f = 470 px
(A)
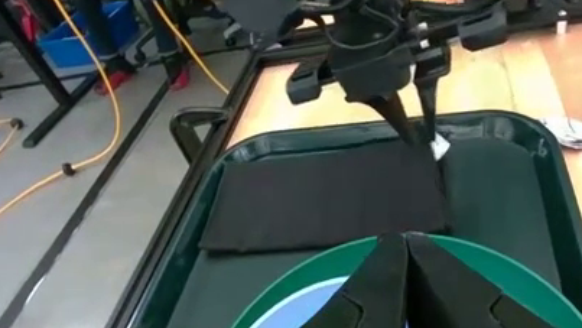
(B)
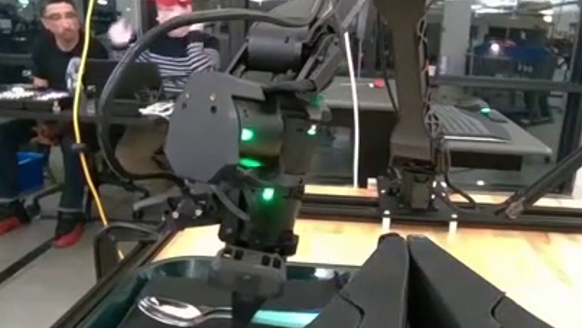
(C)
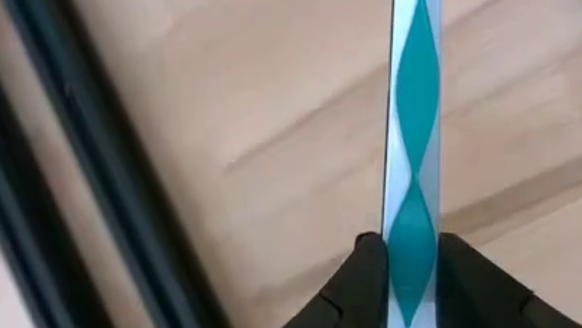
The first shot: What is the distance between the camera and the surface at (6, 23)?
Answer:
254 cm
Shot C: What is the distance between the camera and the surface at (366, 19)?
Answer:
19 cm
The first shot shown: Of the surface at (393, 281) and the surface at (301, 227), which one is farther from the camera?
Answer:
the surface at (301, 227)
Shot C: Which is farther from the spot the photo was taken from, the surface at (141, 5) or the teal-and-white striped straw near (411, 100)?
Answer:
the surface at (141, 5)
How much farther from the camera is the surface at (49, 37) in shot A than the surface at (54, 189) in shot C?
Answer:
285 cm
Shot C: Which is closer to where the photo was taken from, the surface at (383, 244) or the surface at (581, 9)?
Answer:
the surface at (383, 244)
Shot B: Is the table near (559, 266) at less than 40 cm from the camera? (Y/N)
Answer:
N
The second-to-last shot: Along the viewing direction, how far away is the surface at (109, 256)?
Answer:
64 cm
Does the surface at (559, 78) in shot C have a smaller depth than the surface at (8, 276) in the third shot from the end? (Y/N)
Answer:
Y
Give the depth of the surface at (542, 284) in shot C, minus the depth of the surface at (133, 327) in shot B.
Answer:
-30 cm
